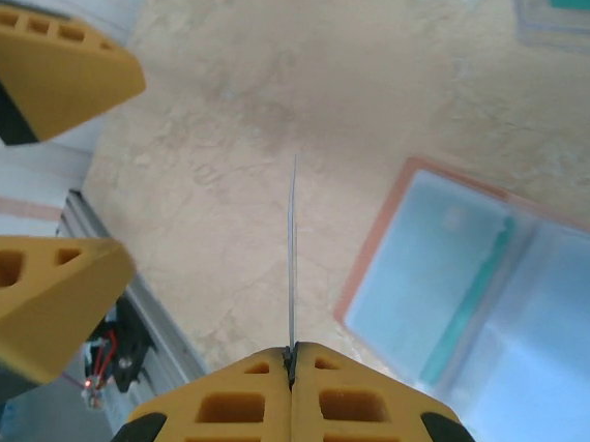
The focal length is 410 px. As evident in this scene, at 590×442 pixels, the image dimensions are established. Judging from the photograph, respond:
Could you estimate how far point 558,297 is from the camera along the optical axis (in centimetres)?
15.7

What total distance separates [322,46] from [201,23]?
21.0cm

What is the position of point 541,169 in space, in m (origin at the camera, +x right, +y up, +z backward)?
(0.109, 0.023, -0.179)

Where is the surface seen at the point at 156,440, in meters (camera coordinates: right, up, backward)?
(-0.019, -0.031, -0.057)

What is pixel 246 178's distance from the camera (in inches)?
13.18

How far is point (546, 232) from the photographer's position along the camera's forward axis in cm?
16.5

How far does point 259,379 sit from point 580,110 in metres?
0.178

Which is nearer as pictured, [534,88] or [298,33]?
[534,88]

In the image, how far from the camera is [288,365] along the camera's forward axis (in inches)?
3.14

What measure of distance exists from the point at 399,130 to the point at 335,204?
2.34 inches

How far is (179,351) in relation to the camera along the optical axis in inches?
14.44

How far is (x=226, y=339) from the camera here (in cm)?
32.0

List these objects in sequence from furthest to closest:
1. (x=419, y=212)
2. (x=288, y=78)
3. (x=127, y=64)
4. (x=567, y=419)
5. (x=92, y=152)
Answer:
(x=92, y=152) > (x=288, y=78) > (x=419, y=212) > (x=127, y=64) > (x=567, y=419)

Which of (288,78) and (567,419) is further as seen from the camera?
(288,78)

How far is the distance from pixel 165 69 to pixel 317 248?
0.345 metres

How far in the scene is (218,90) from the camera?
0.390m

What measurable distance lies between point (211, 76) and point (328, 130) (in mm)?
186

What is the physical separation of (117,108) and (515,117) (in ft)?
1.817

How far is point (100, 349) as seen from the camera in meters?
0.440

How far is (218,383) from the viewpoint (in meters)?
0.073

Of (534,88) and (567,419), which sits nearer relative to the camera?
(567,419)

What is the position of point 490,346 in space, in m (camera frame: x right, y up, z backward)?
(0.083, -0.053, -0.173)

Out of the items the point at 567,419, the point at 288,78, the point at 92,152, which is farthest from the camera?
the point at 92,152
